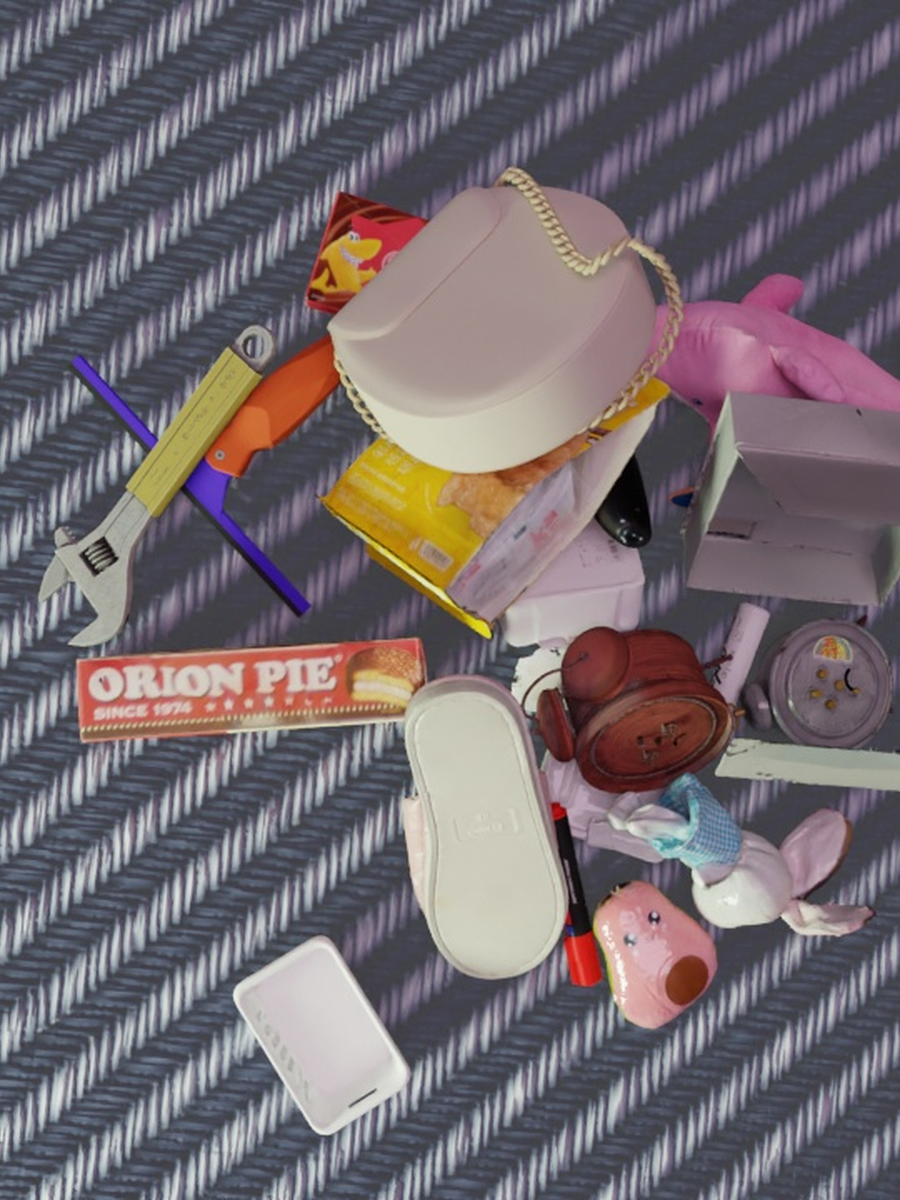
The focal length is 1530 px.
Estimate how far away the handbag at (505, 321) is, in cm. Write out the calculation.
Edge pixels: (622, 220), (395, 446)
Physical span ≈ 22.2 cm
Span in pixels = √((622 - 395)² + (446 - 220)²) = 320 px
Depth = focal length × physical span / span in pixels = 1530 × 22.2 / 320 = 106.1 cm
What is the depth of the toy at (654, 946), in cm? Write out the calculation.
Edge pixels: (598, 907), (694, 1003)
Physical span ≈ 10.4 cm
Span in pixels = √((694 - 598)² + (1003 - 907)²) = 136 px
Depth = focal length × physical span / span in pixels = 1530 × 10.4 / 136 = 117.0 cm
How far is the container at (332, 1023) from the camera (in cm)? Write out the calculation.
Edge pixels: (278, 958), (370, 1110)
Physical span ≈ 13.2 cm
Span in pixels = √((370 - 278)² + (1110 - 958)²) = 178 px
Depth = focal length × physical span / span in pixels = 1530 × 13.2 / 178 = 113.5 cm
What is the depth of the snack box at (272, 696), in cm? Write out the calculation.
Edge pixels: (78, 700), (426, 678)
Physical span ≈ 25.0 cm
Span in pixels = √((426 - 78)² + (700 - 678)²) = 349 px
Depth = focal length × physical span / span in pixels = 1530 × 25.0 / 349 = 109.6 cm
